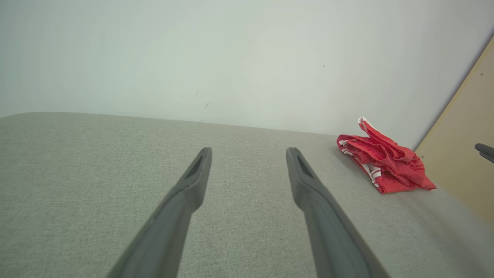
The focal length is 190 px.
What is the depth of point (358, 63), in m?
0.649
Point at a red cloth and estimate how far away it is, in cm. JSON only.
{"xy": [390, 162], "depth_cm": 35.8}
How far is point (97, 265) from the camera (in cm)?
16.5
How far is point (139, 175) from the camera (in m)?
0.263
